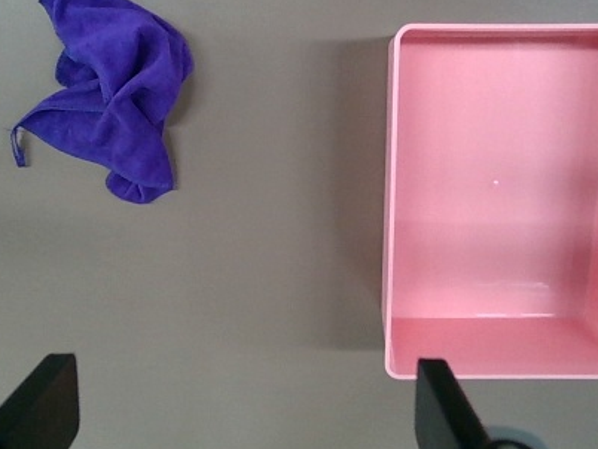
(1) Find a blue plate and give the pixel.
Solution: not in view
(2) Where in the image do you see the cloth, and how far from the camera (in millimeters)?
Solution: (118, 107), 541 mm
